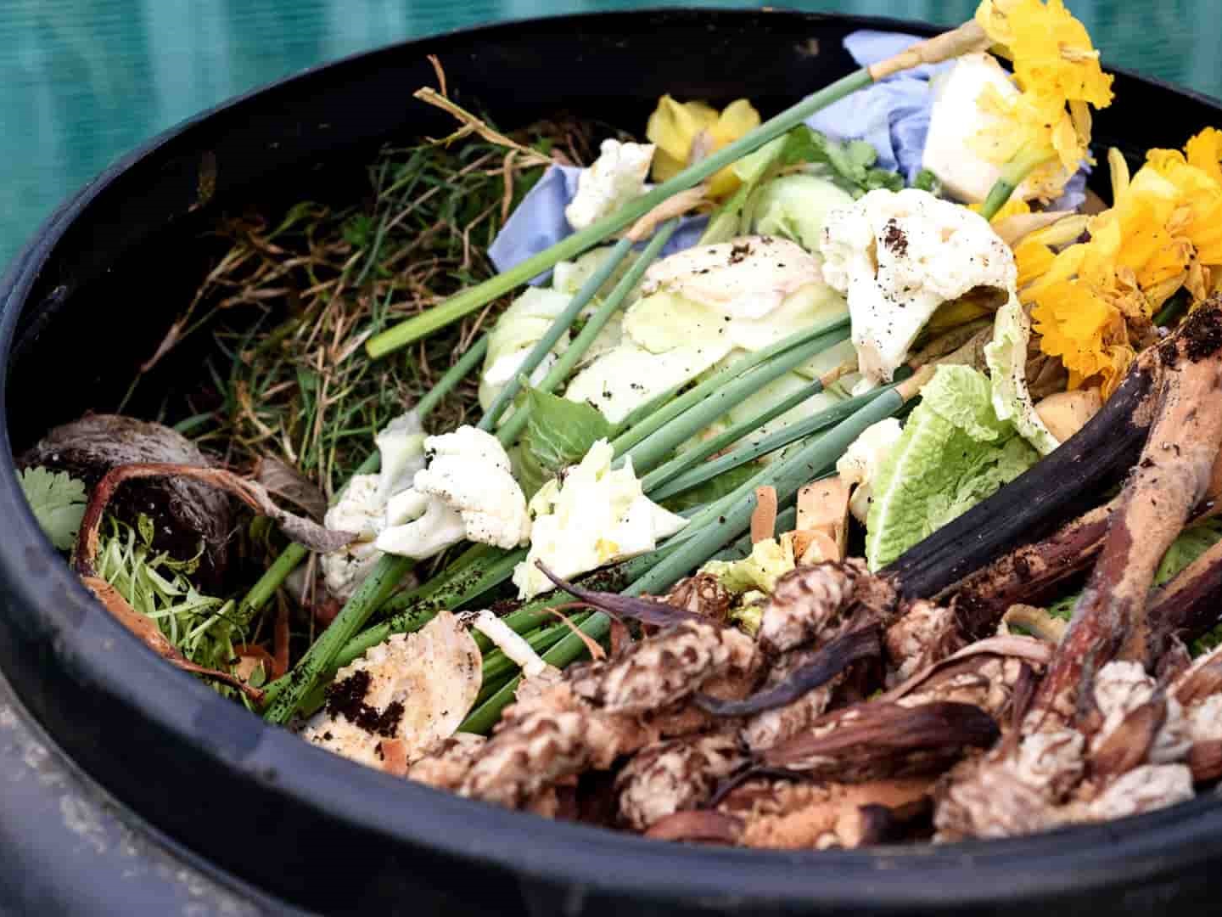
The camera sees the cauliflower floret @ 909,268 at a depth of 97 cm.
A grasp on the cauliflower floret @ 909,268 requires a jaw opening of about 7 cm.
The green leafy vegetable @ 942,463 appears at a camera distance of 94 cm.
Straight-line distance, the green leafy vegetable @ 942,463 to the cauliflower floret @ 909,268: 9 cm.
